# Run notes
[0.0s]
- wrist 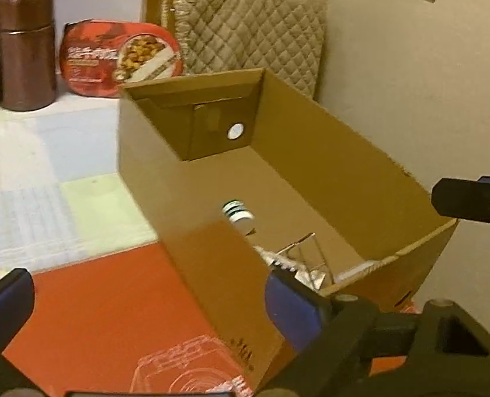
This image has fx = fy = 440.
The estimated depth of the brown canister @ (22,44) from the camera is 22.3 in.
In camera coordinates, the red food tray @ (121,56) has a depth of 26.7 in.
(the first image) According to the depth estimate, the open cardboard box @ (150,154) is 17.1 in from the camera.
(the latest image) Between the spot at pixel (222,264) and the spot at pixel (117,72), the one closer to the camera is the spot at pixel (222,264).
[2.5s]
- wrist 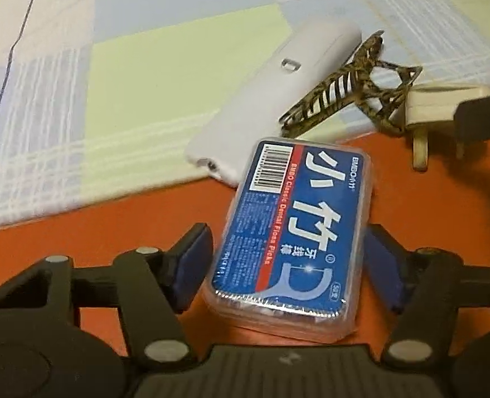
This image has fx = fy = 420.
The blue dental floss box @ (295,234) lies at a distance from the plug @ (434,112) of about 4.0 in.
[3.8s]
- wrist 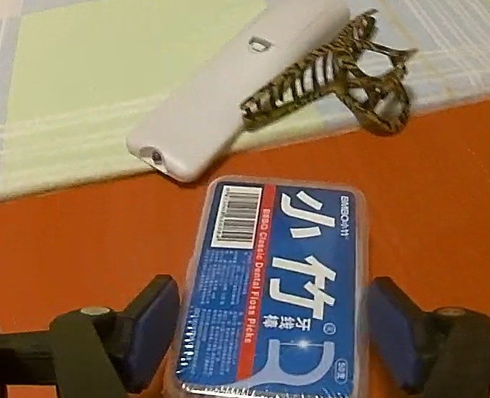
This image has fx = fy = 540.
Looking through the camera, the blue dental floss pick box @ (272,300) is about 5.5 in away.
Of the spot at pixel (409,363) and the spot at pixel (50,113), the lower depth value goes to the spot at pixel (409,363).
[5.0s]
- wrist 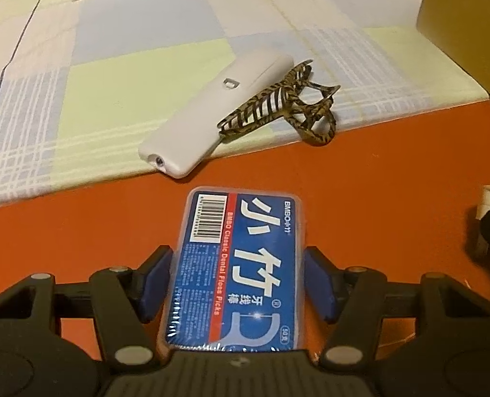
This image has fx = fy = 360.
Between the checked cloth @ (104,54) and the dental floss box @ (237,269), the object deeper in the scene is the checked cloth.
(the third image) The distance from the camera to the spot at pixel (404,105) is 10.0 in.
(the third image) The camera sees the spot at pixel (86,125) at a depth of 9.8 in.
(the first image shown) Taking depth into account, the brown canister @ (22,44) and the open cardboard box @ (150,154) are 13.0 in apart.
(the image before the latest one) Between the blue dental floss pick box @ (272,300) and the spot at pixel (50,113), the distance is 6.6 in.
